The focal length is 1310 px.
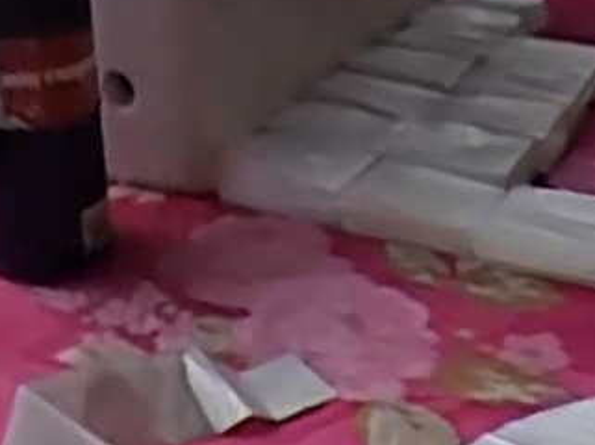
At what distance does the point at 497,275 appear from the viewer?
0.735 m

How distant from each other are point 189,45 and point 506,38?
0.938 feet

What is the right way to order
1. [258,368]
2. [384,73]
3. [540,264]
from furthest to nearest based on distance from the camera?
[384,73] > [540,264] > [258,368]

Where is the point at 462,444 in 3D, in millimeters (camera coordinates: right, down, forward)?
(78, 104, 612)

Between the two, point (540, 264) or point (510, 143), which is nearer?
point (540, 264)

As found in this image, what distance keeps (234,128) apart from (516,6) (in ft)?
0.967

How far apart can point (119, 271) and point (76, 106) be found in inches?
4.51

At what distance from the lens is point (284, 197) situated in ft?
2.544

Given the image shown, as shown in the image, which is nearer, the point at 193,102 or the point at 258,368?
the point at 258,368

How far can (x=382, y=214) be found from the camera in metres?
0.767

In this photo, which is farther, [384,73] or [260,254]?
[384,73]

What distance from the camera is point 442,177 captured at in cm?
79.5

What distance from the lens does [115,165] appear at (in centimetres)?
82.0

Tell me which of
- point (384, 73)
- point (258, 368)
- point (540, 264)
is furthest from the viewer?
point (384, 73)

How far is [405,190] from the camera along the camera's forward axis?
780mm

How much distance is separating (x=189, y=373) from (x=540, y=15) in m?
0.528

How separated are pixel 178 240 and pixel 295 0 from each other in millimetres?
170

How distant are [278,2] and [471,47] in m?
0.201

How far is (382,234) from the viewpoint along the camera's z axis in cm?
77.2

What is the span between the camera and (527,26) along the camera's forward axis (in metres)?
1.013

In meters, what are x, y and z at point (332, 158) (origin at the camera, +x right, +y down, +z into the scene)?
(0.022, -0.040, 0.806)

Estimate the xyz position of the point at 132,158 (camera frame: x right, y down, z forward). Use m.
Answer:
(-0.102, -0.040, 0.814)

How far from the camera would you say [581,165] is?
2.827ft
